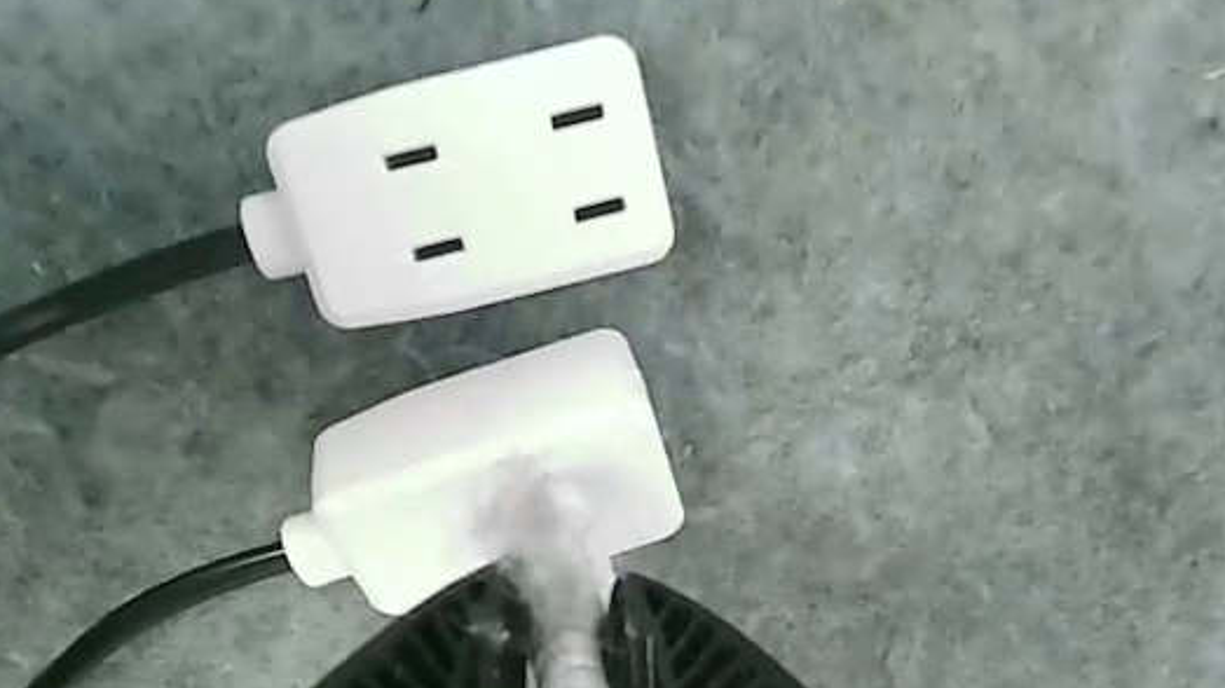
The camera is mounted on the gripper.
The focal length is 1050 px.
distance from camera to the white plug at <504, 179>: 12.5 centimeters
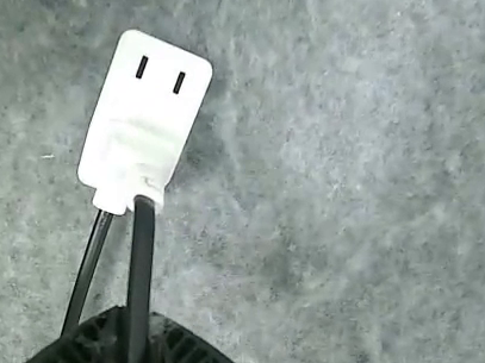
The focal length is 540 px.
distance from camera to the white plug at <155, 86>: 17.1 centimeters
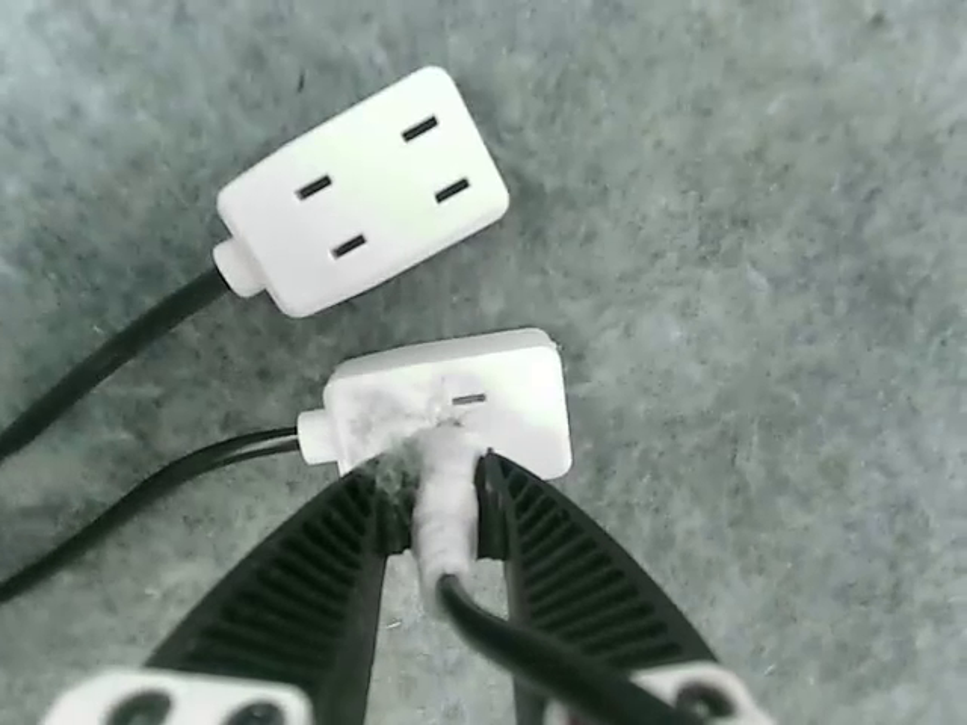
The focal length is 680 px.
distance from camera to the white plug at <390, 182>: 12.6 centimeters
